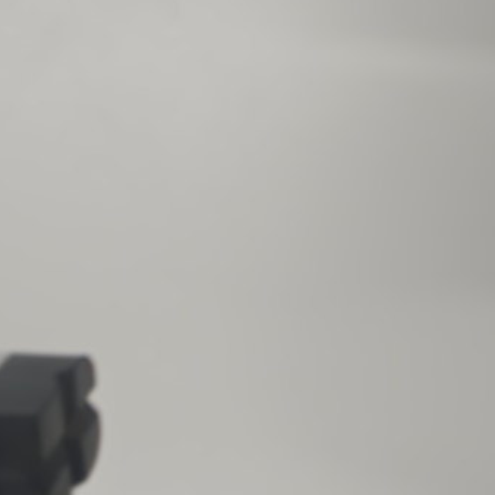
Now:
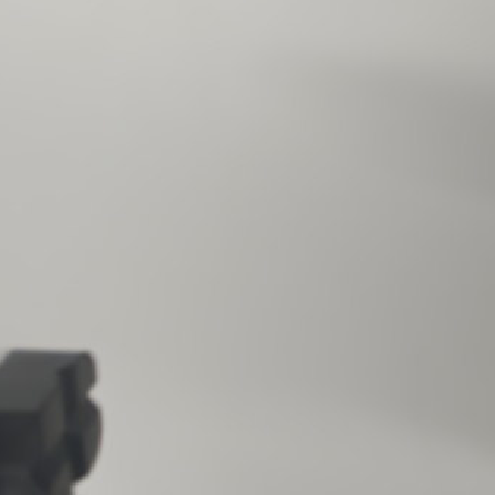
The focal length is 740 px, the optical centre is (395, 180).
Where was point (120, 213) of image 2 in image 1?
[366, 326]
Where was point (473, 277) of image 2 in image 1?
out of view
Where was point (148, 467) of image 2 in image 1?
out of view
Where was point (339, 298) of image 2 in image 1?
out of view
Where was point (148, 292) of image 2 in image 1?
[390, 378]
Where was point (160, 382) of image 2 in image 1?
[404, 441]
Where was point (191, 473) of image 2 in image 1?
out of view
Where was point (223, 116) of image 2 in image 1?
[431, 250]
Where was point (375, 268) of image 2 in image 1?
out of view
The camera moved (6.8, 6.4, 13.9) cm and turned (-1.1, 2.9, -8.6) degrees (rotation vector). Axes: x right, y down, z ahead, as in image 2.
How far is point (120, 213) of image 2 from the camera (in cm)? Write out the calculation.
Same point in image 1: (366, 326)
Lens distortion: small
Corrected for the turn = (366, 326) rotated by (1.1, -2.9, 8.6) degrees = (308, 303)
Shift in x = 308 - 120 = 188 px
Pixels from centre = 308 - 395 = -87 px
Depth = (focal length * move right - pixels from centre * move ahead) / shift = (740 * 6.8 - (-87) * 13.9) / 188 = (5032 - (-1209.3)) / 188 = 6241.3 / 188 = 33.2 cm
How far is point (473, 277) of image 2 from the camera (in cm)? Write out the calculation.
Same point in image 1: out of view, so can't triangulate
Estimated depth: about 34.1 cm
